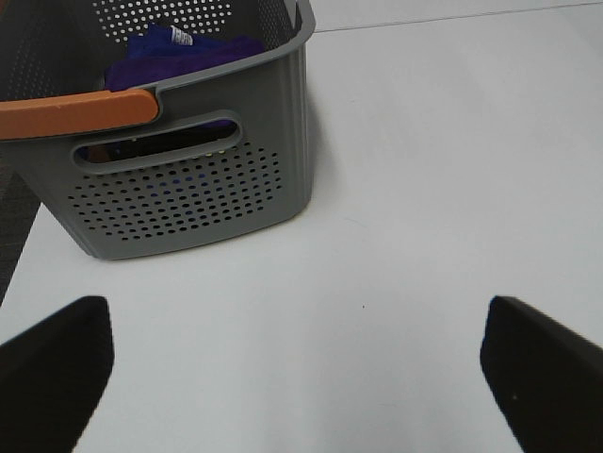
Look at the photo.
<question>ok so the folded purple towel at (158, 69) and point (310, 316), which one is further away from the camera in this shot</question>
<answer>The folded purple towel at (158, 69)</answer>
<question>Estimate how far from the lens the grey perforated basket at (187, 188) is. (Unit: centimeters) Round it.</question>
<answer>37 cm</answer>
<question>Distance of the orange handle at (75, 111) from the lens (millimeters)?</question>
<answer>289 mm</answer>
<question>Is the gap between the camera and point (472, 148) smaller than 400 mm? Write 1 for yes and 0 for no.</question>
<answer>0</answer>
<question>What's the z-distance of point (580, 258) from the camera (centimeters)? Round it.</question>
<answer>40 cm</answer>
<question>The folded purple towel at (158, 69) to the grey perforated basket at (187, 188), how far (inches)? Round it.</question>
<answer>8 in</answer>
